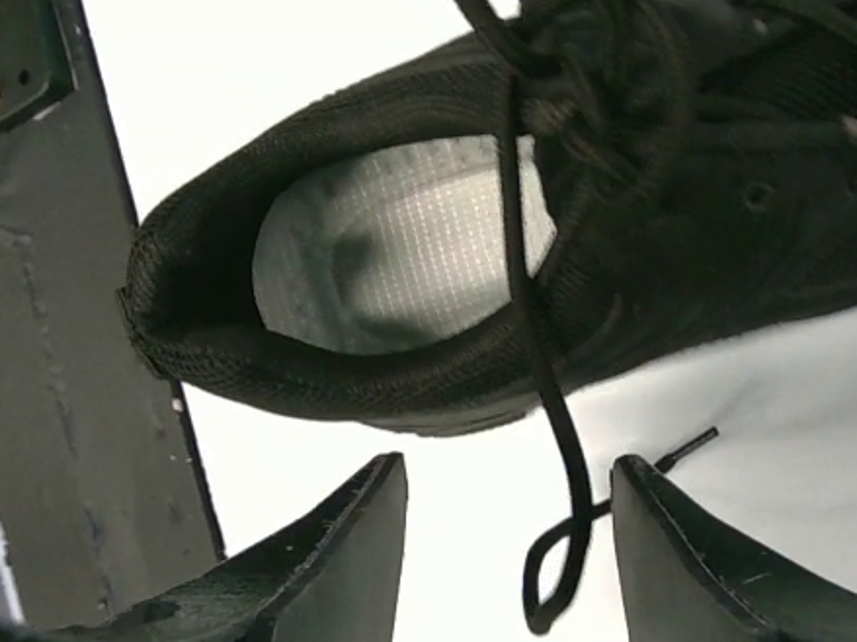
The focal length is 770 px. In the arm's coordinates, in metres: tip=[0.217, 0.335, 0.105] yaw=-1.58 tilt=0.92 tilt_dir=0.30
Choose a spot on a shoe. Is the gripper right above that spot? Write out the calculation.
Shoe: pixel (805, 114)
Spot straight below the gripper: (618, 431)
Gap right in the image ≈ 0.054 m
Gap up in the image ≈ 0.059 m
Image right, in the arm's axes = (cos(yaw), sin(yaw)) = (cos(-1.58), sin(-1.58)) = (-0.009, -1.000)
Image up, in the arm's axes = (-sin(yaw), cos(yaw)) = (1.000, -0.009)
Move = gap right × image right + gap up × image up = 0.054 × (-0.009, -1.000) + 0.059 × (1.000, -0.009) = (0.059, -0.055) m
Goal = tip + move = (0.217, 0.335) + (0.059, -0.055) = (0.276, 0.280) m
Length of the move = √(0.059² + (-0.055)²) = 0.081 m
Lined up (within 0.02 m)? 0.081 ≥ 0.02, so no
